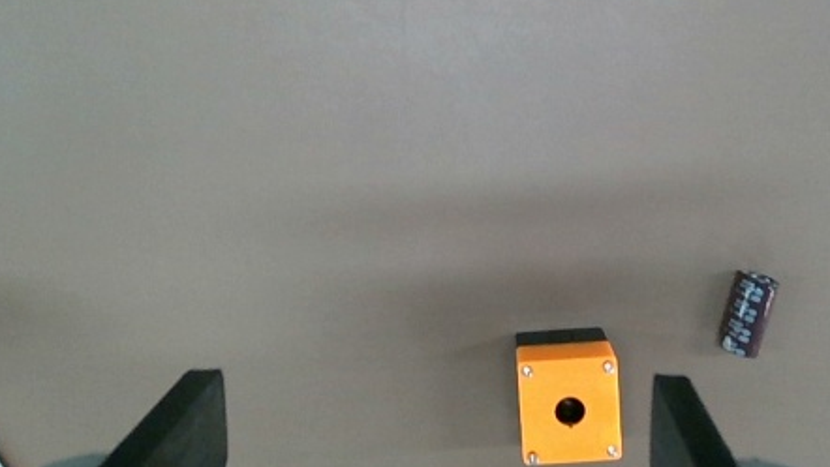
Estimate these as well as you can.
**Question:** The orange box near (569, 396): how wide in cm?
**Answer:** 7.4

